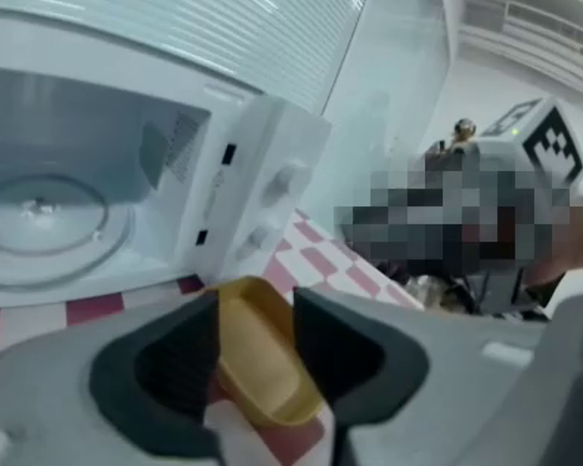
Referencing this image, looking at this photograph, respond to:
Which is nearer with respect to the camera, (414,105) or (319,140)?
(319,140)

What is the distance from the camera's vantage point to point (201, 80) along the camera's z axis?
0.138 metres

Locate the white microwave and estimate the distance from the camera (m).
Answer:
(62, 176), 0.233 m

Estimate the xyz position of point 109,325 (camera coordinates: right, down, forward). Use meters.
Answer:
(-0.062, 0.037, 0.064)

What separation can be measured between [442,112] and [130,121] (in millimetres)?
3537

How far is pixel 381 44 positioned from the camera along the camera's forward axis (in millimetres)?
883

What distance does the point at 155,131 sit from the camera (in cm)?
24.8

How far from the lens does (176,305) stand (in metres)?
0.091

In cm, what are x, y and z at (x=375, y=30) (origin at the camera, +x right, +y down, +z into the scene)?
(45.6, -91.8, 77.8)

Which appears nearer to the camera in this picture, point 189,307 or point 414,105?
point 189,307

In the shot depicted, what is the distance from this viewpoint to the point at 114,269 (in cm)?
20.1

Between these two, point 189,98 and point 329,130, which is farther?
point 329,130

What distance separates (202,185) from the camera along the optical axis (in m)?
0.209

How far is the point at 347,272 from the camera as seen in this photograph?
559 millimetres

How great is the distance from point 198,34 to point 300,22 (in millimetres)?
355

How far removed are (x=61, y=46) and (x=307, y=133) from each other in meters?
0.225

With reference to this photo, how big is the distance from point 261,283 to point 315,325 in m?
0.221

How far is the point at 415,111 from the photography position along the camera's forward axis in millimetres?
1867
